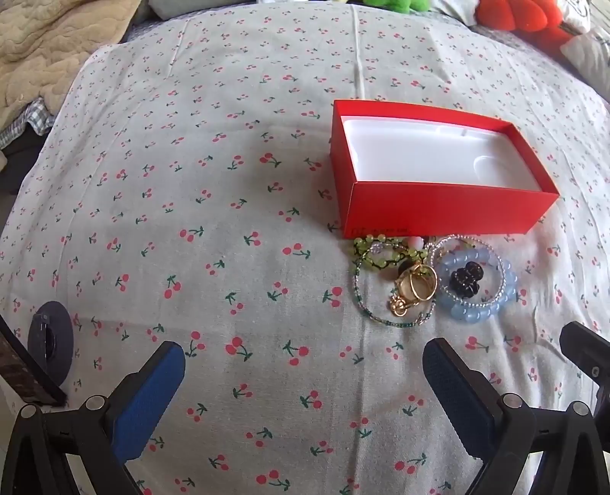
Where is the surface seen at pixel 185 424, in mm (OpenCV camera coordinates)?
(-74, 104, 138)

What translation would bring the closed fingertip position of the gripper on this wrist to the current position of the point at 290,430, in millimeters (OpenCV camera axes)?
(-8, 64, 6)

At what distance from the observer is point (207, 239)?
200mm

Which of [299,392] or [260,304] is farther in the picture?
[260,304]

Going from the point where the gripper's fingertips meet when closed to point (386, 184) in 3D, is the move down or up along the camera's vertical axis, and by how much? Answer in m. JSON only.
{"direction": "up", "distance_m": 0.075}

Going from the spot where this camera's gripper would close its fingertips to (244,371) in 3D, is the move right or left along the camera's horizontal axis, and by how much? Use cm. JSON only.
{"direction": "left", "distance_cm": 3.6}

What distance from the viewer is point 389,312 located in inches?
6.86

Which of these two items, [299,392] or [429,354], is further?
[299,392]

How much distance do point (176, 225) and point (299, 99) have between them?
7.55 inches

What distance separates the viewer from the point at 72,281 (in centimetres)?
19.3

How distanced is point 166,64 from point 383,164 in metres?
0.437

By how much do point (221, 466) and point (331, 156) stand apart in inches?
9.71

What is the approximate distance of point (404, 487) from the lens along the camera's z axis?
0.115 m

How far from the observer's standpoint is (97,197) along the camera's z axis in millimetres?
233

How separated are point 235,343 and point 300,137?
18.7 centimetres

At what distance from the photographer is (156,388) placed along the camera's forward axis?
0.079 meters

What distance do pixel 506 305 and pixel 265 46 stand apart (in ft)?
1.485

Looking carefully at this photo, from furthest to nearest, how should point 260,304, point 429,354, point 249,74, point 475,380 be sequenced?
point 249,74 → point 260,304 → point 429,354 → point 475,380

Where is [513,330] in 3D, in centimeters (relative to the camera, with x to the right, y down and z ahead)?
(15.4, 5.5, 16.0)

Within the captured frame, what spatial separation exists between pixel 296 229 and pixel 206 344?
103mm

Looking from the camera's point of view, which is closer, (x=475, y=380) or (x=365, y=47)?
(x=475, y=380)

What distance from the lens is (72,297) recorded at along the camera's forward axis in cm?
18.7

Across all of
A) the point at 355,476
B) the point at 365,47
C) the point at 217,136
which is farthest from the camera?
the point at 365,47

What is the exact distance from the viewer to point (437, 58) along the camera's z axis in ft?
1.035

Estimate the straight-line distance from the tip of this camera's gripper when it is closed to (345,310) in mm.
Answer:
52

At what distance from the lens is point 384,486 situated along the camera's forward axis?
11.6 cm

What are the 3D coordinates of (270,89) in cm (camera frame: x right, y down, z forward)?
(-4.1, -19.8, 28.9)
